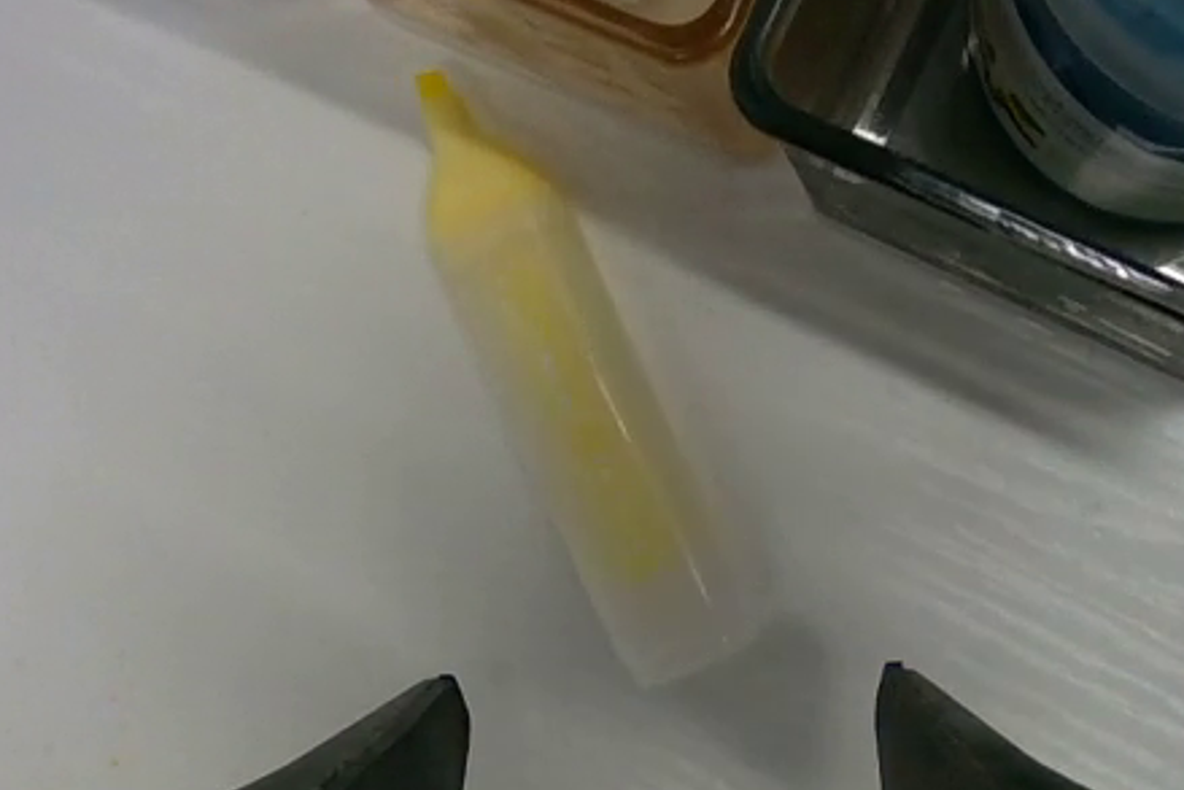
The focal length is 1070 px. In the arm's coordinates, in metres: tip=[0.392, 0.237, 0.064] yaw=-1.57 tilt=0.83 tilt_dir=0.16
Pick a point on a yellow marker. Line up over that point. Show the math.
Yellow marker: pixel (637, 516)
Going straight down, the gripper lands at: (707, 661)
Gap right in the picture ≈ -0.010 m
Gap up in the picture ≈ 0.025 m
Picture right, in the arm's axes = (cos(yaw), sin(yaw)) = (cos(-1.57), sin(-1.57)) = (0.001, -1.000)
Picture up, in the arm's axes = (-sin(yaw), cos(yaw)) = (1.000, 0.001)
Move = gap right · picture right + gap up · picture up = -0.010 · (0.001, -1.000) + 0.025 · (1.000, 0.001) = (0.025, 0.010) m
New position = tip + move = (0.392, 0.237) + (0.025, 0.010) = (0.417, 0.247) m
Length of the move = √(0.025² + 0.010²) = 0.027 m
Lined up before the move (within 0.02 m)? 0.027 ≥ 0.02, so no
